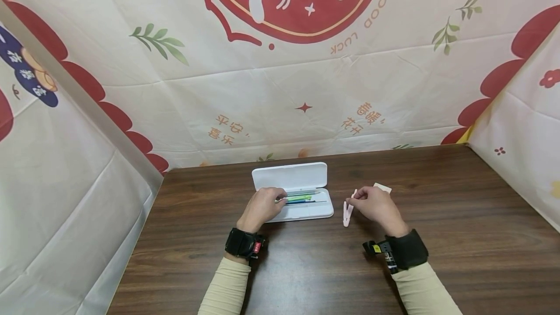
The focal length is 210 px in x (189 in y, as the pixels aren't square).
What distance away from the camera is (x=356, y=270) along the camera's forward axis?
0.45 meters

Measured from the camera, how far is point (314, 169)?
55.7cm

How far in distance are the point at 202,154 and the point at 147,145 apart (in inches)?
6.53

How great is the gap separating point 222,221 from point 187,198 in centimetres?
14.8

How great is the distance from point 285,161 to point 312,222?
257mm

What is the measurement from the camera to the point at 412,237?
0.36m

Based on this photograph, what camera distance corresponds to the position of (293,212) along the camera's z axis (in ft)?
1.80

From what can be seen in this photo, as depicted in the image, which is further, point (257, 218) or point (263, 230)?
point (263, 230)

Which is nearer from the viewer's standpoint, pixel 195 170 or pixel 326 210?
pixel 326 210

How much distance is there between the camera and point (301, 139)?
0.63 meters

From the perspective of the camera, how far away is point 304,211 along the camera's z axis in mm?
548

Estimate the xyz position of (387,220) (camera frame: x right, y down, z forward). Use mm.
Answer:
(218, 132, 391)

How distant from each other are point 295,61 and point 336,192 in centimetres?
38.9

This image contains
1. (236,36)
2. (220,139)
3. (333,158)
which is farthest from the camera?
(333,158)

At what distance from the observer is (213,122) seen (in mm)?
556

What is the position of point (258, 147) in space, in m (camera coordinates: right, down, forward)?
(-0.041, -0.034, 0.654)

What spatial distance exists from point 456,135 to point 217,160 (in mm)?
762

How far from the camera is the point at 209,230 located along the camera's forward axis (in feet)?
1.82

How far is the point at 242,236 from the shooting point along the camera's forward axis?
1.348 feet

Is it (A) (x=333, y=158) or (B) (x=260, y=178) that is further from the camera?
(A) (x=333, y=158)

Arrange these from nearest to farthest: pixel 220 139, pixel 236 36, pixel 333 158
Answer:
pixel 236 36 < pixel 220 139 < pixel 333 158

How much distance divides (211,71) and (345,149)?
1.541ft

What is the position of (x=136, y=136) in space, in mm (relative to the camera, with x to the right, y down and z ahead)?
(-400, -68, 617)
